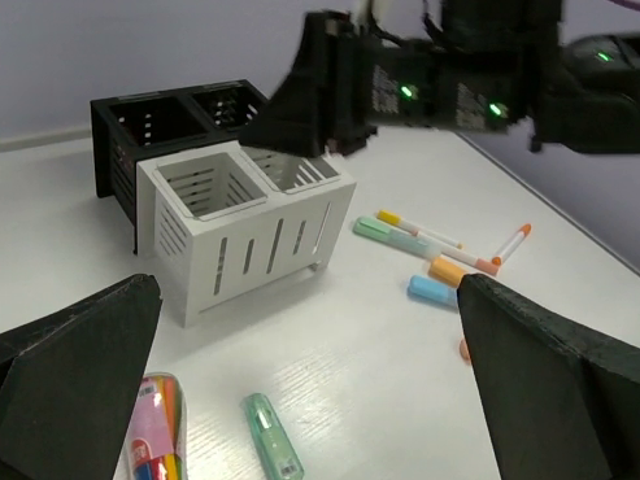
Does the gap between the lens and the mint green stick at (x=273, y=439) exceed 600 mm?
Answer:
no
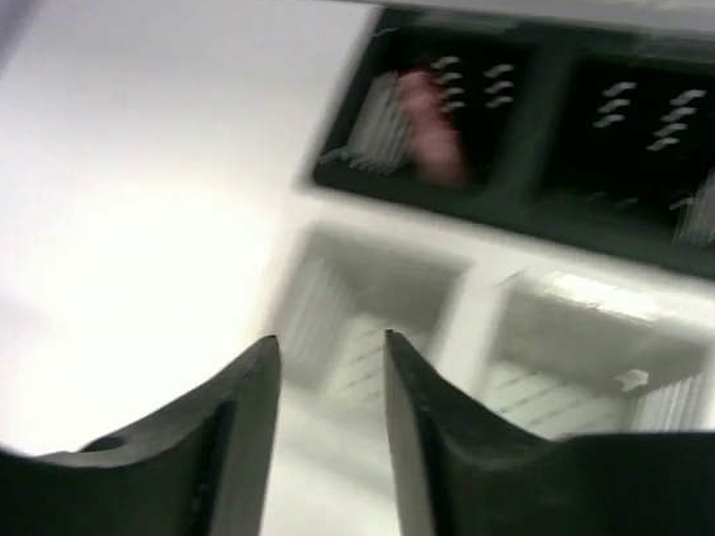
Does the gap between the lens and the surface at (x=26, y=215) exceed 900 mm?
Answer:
no
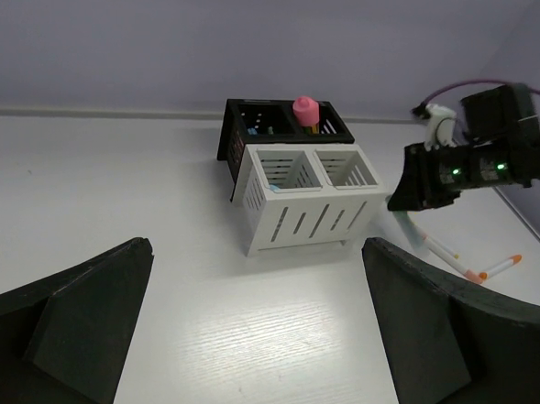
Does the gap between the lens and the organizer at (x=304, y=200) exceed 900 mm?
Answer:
no
